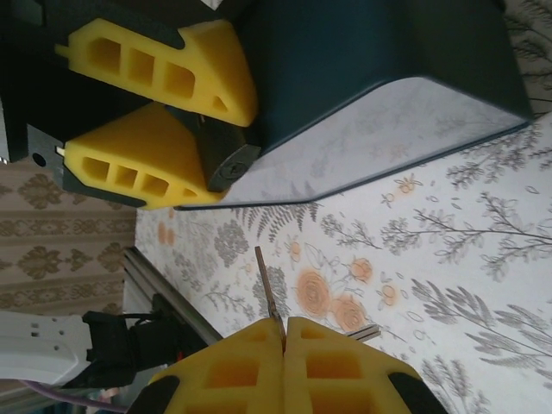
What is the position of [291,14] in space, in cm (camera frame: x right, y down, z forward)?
(0.4, -6.9, 11.9)

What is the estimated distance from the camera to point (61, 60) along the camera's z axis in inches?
4.20

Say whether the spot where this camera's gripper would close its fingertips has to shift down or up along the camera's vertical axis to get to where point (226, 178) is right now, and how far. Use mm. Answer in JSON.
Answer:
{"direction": "up", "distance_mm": 47}

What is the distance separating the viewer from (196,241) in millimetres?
463

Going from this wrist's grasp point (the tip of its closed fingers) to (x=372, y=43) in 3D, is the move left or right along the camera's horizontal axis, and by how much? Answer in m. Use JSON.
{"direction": "right", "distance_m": 0.026}

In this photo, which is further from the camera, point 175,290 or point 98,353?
point 175,290

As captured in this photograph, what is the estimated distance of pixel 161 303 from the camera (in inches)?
21.58

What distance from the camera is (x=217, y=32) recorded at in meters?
0.120

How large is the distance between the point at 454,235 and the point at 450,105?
0.098 m

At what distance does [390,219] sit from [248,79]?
0.143 metres

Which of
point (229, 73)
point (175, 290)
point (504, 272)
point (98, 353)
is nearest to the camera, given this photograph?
point (229, 73)

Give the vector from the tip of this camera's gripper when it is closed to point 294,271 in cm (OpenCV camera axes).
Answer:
(1.3, 2.3, 21.3)

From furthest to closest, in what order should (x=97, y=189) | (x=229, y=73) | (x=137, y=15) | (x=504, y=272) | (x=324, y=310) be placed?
(x=324, y=310) → (x=504, y=272) → (x=97, y=189) → (x=229, y=73) → (x=137, y=15)

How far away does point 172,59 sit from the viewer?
108 millimetres

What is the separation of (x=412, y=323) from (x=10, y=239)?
70.7cm

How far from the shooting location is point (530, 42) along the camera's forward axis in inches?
6.59

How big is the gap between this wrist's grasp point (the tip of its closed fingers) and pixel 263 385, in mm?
33

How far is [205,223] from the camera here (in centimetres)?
44.2

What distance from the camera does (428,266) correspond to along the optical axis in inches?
8.21

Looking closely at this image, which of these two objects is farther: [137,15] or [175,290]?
[175,290]

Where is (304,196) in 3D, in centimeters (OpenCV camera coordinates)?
(2.0, -0.8, 26.3)

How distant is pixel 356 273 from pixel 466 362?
0.287 feet

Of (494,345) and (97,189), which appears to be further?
(494,345)

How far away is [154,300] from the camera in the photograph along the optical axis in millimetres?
572

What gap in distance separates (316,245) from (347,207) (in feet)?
0.151

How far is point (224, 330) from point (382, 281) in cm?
23.8

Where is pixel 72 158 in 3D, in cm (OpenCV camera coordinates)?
(-8.1, -1.9, 13.0)
